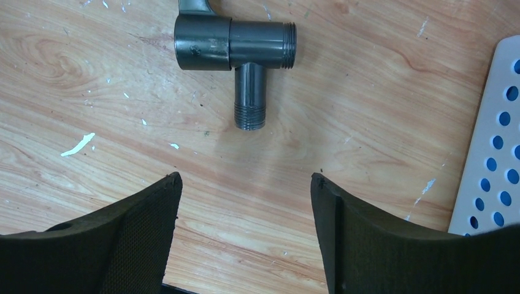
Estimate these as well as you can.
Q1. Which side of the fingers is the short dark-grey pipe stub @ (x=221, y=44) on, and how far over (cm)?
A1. Left 1.3 cm.

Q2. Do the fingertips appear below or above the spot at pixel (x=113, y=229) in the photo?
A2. Above.

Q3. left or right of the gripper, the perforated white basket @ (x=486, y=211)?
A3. Right.

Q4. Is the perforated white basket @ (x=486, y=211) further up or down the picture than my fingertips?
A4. Down.

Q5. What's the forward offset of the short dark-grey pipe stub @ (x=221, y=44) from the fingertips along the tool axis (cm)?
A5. 4.8 cm.

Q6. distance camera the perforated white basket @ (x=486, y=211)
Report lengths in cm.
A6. 16.8 cm.

